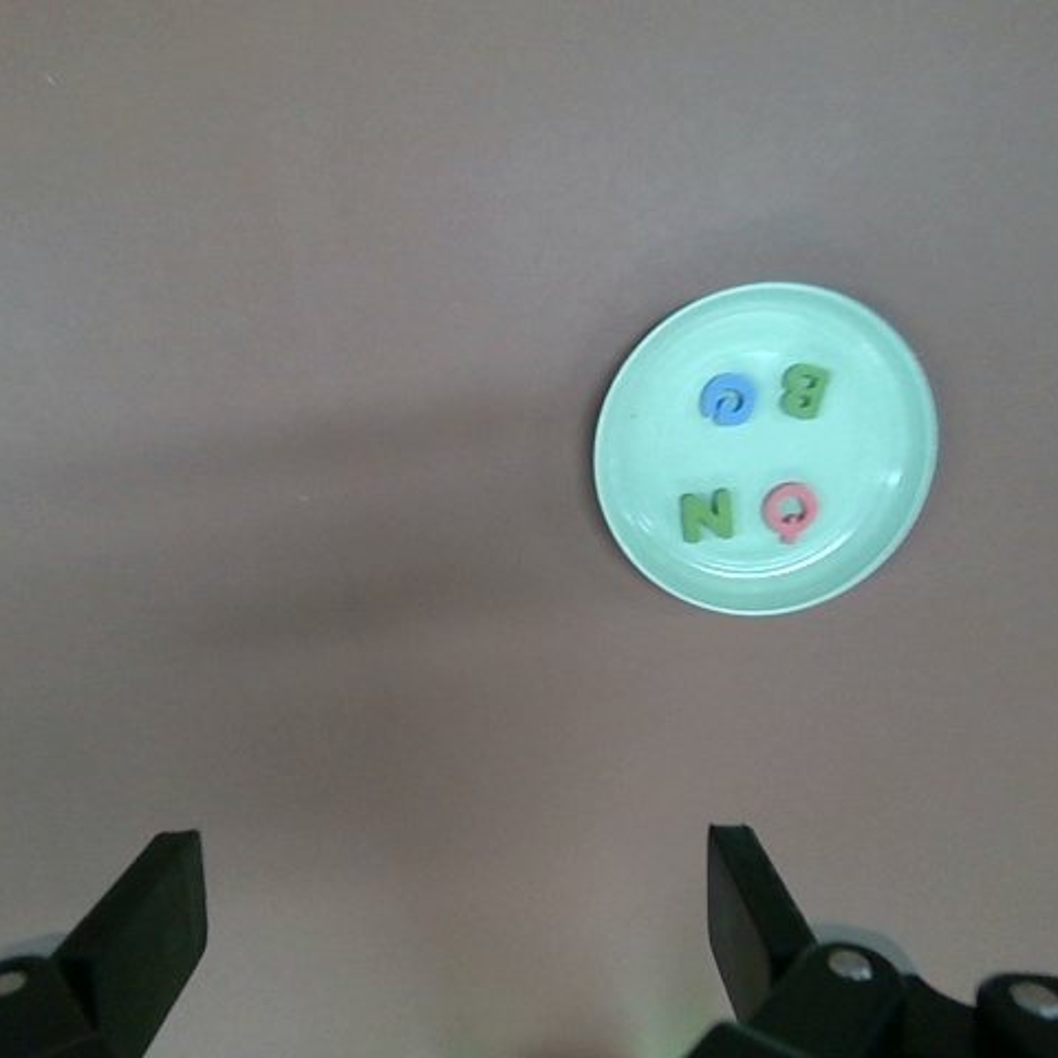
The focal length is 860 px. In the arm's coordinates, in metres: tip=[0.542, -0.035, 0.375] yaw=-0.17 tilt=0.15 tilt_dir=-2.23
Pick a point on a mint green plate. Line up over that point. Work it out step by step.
Mint green plate: pixel (768, 428)
Spot straight below the gripper: (533, 474)
Gap right in the picture ≈ 0.143 m
Gap up in the picture ≈ 0.029 m
Picture right, in the arm's axes = (cos(yaw), sin(yaw)) = (cos(-0.17), sin(-0.17)) = (0.986, -0.169)
Picture up, in the arm's axes = (-sin(yaw), cos(yaw)) = (0.169, 0.986)
Move = gap right * picture right + gap up * picture up = 0.143 * (0.986, -0.169) + 0.029 * (0.169, 0.986) = (0.146, 0.004) m
Target = tip + move = (0.542, -0.035) + (0.146, 0.004) = (0.688, -0.031) m
Distance to move = sqrt(0.146^2 + 0.004^2) = 0.146 m
Lined up before moving (within 0.02 m)? 0.146 >= 0.02, so no
